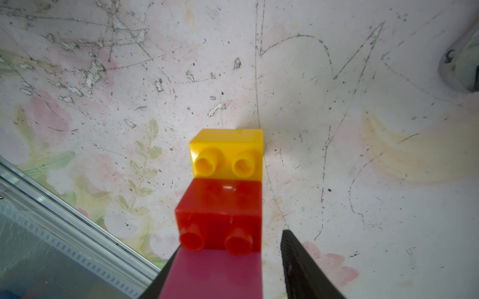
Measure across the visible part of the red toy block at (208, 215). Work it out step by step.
True size ≈ 3.1 cm
Opposite edges: (175, 214), (261, 219)
Size in the image = √((261 - 175)² + (219 - 214)²) = 86 px
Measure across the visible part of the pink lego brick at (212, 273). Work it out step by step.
True size ≈ 3.3 cm
Opposite edges: (169, 273), (261, 273)
Size in the image = 261 - 169 = 92 px
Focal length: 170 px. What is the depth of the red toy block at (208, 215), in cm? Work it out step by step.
Depth = focal length · true size / size in the image = 170 · 3.1 / 86 = 6.1 cm
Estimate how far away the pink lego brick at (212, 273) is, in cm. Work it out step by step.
Depth = focal length · true size / size in the image = 170 · 3.3 / 92 = 6.1 cm
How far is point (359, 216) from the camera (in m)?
0.21
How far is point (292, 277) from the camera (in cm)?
8.1
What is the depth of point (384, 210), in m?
0.20
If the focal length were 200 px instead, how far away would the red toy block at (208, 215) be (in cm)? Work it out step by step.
Depth = focal length · true size / size in the image = 200 · 3.1 / 86 = 7.2 cm
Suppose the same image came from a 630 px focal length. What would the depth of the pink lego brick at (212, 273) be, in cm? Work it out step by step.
Depth = focal length · true size / size in the image = 630 · 3.3 / 92 = 22.6 cm
